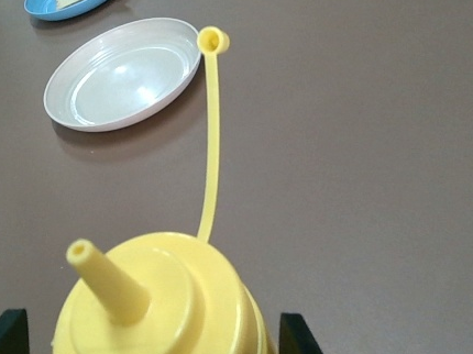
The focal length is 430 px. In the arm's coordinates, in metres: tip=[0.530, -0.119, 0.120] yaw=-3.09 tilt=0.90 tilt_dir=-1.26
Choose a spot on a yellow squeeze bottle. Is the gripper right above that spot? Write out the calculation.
Yellow squeeze bottle: at (162, 346)
Spot straight below the gripper: (157, 322)
Error right in the picture ≈ 0.021 m
Error up in the picture ≈ -0.028 m
Picture right, in the arm's axes = (cos(yaw), sin(yaw)) = (cos(-3.09), sin(-3.09)) = (-0.999, -0.052)
Picture up, in the arm's axes = (-sin(yaw), cos(yaw)) = (0.052, -0.999)
Move = error right × picture right + error up × picture up = 0.021 × (-0.999, -0.052) + (-0.028) × (0.052, -0.999) = (-0.022, 0.027) m
Target = tip + move = (0.530, -0.119) + (-0.022, 0.027) = (0.508, -0.092) m
Distance to move = √((-0.022)² + 0.027²) = 0.035 m
Lined up (within 0.02 m)? 0.035 ≥ 0.02, so no
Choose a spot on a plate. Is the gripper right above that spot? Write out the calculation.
Plate: at (130, 72)
Spot straight below the gripper: (157, 322)
Error right in the picture ≈ -0.091 m
Error up in the picture ≈ 0.371 m
Picture right, in the arm's axes = (cos(yaw), sin(yaw)) = (cos(-3.09), sin(-3.09)) = (-0.999, -0.052)
Picture up, in the arm's axes = (-sin(yaw), cos(yaw)) = (0.052, -0.999)
Move = error right × picture right + error up × picture up = -0.091 × (-0.999, -0.052) + 0.371 × (0.052, -0.999) = (0.110, -0.366) m
Target = tip + move = (0.530, -0.119) + (0.110, -0.366) = (0.640, -0.485) m
Distance to move = √(0.110² + (-0.366)²) = 0.382 m
Lined up (within 0.02 m)? 0.382 ≥ 0.02, so no
